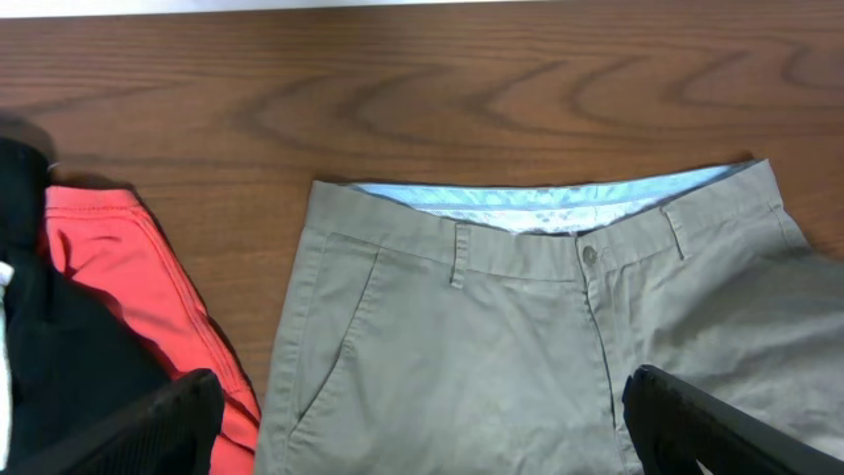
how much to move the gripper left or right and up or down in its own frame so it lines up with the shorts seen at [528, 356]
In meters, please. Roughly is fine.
right: 0.08 meters, down: 0.17 meters
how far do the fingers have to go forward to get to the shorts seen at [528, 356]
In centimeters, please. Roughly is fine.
20 centimeters
